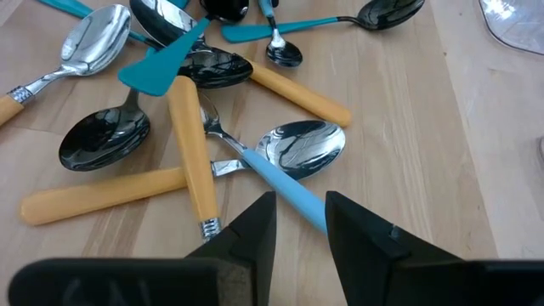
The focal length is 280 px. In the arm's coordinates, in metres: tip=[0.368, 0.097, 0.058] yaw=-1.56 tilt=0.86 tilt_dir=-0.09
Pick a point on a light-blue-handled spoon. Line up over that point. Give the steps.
Light-blue-handled spoon: at (286, 187)
Where the gripper would land: (276, 236)
Offset right in the picture ~ 0.003 m
Offset up in the picture ~ 0.026 m
Picture right, in the arm's axes = (cos(yaw), sin(yaw)) = (cos(-1.56), sin(-1.56)) = (0.011, -1.000)
Picture up, in the arm's axes = (-sin(yaw), cos(yaw)) = (1.000, 0.011)
Move = offset right * picture right + offset up * picture up = 0.003 * (0.011, -1.000) + 0.026 * (1.000, 0.011) = (0.026, -0.003) m
New position = tip + move = (0.368, 0.097) + (0.026, -0.003) = (0.394, 0.094) m
Distance to move = sqrt(0.026**2 + (-0.003)**2) = 0.026 m
Lined up before moving (within 0.02 m)? 0.026 >= 0.02, so no
